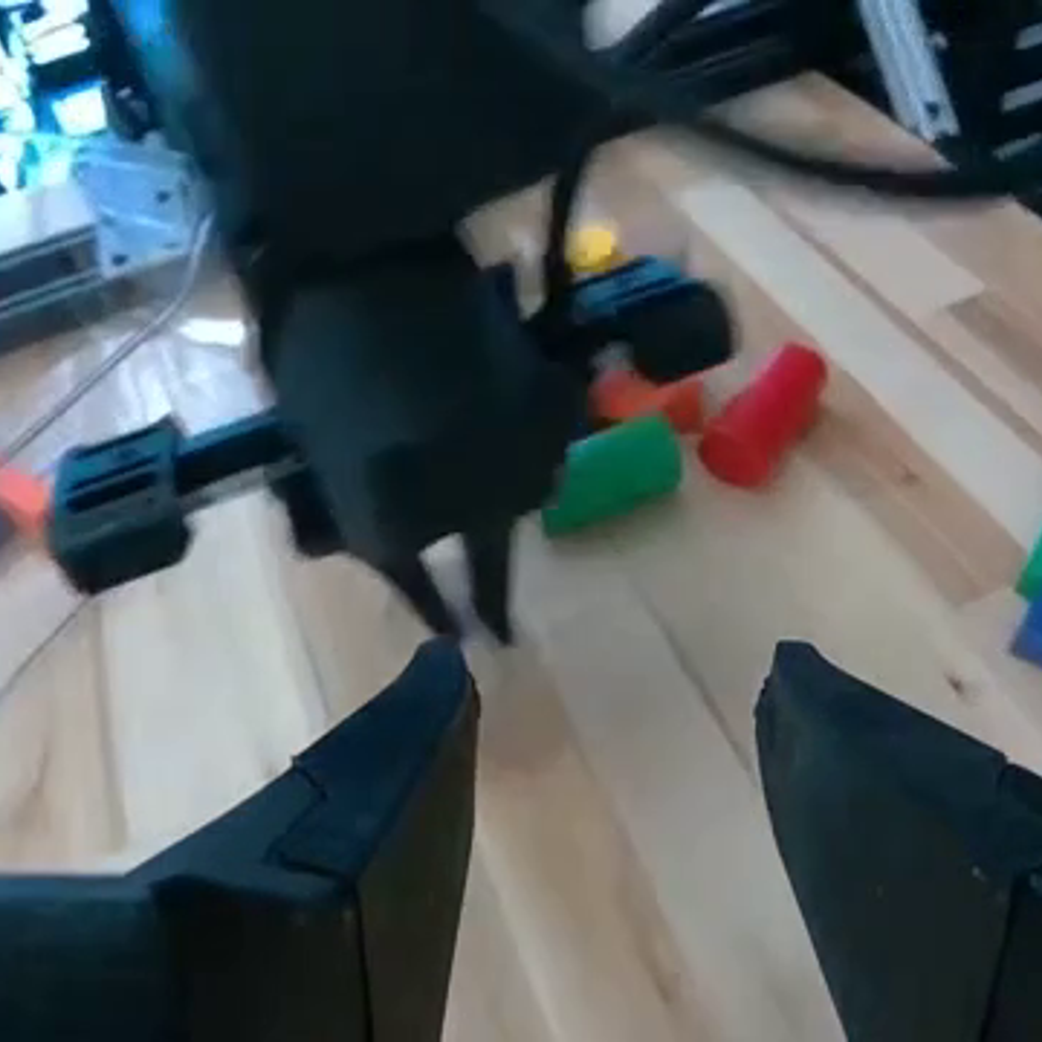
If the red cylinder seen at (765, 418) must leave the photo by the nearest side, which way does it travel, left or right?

right

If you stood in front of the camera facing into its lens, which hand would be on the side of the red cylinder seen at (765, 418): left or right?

left

